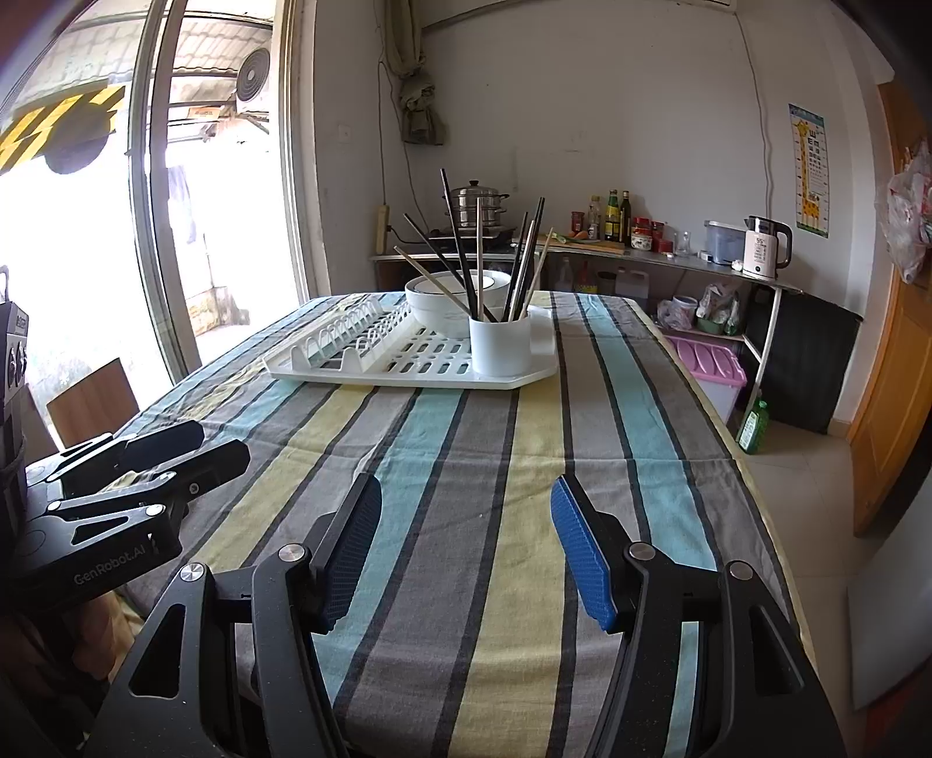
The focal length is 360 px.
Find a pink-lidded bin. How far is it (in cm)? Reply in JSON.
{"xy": [713, 367], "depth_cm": 119.5}
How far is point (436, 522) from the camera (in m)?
0.230
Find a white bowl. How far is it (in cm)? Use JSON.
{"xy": [431, 306], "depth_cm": 45.2}
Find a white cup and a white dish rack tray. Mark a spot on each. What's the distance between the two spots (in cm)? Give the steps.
White cup: at (500, 346), depth ~ 36.5 cm
White dish rack tray: at (370, 346), depth ~ 43.9 cm
Offset in the image plane ~ 15.4 cm
Depth offset = 43.9 - 36.5 = 7.4 cm
Straight-line distance = sqrt(offset in the image plane**2 + depth offset**2) = sqrt(15.4**2 + 7.4**2) = 17.1 cm
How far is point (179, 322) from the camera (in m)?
0.855
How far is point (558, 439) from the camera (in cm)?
30.1
